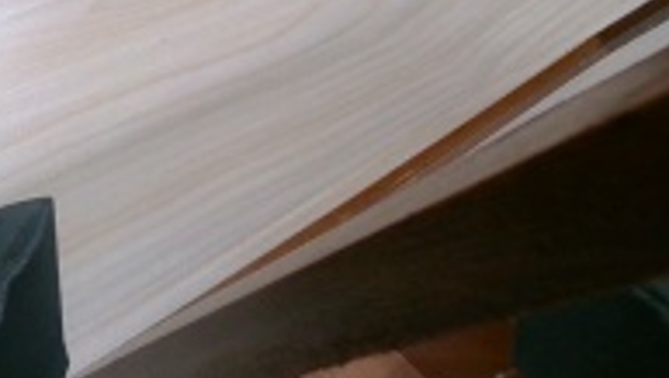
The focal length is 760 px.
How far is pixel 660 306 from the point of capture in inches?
3.13

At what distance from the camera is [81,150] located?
27.6cm

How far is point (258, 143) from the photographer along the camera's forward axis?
309mm

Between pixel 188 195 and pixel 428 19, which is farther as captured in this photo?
pixel 428 19

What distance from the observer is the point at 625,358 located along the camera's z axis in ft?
0.276

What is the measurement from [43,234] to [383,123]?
0.870 feet

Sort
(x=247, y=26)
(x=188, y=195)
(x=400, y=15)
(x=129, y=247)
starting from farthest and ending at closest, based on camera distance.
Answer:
1. (x=400, y=15)
2. (x=247, y=26)
3. (x=188, y=195)
4. (x=129, y=247)

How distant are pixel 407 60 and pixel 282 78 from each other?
0.072 metres

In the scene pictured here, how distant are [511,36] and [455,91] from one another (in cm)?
7.0

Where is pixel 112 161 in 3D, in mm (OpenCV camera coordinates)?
(-84, -11, 278)

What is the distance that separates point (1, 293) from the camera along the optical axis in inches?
2.92

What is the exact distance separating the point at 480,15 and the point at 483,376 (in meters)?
0.229

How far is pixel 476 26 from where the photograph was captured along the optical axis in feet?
1.383

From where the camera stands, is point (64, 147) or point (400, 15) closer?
point (64, 147)

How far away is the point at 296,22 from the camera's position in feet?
1.216

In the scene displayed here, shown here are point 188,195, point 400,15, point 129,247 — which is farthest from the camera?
point 400,15

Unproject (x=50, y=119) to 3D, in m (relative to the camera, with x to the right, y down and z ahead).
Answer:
(-0.110, -0.027, 0.280)

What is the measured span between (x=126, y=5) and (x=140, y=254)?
13.9 cm

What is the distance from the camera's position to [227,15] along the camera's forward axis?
0.357m

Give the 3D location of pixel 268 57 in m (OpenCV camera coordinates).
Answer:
(-0.031, -0.061, 0.347)

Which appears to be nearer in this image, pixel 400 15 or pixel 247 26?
pixel 247 26

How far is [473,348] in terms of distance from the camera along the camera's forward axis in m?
0.271

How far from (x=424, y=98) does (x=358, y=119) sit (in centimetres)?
4.2
